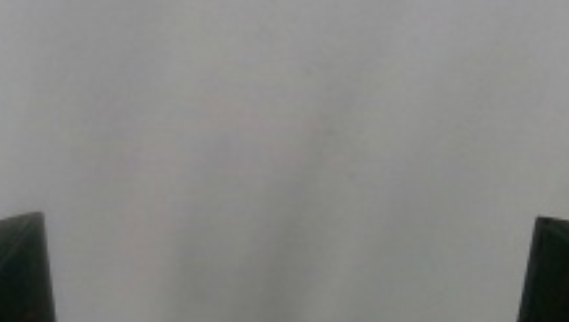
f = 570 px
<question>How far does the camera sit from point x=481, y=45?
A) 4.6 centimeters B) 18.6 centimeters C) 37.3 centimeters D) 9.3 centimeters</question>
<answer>B) 18.6 centimeters</answer>
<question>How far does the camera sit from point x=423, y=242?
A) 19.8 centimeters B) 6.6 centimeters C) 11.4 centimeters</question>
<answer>A) 19.8 centimeters</answer>
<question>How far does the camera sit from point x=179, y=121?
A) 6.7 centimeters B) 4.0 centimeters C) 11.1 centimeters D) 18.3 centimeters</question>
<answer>D) 18.3 centimeters</answer>
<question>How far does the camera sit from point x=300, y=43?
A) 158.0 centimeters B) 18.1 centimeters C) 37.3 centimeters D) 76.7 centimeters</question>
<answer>B) 18.1 centimeters</answer>
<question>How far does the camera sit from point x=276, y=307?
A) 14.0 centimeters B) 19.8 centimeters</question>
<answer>B) 19.8 centimeters</answer>
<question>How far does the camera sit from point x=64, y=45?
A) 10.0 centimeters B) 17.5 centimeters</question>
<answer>B) 17.5 centimeters</answer>
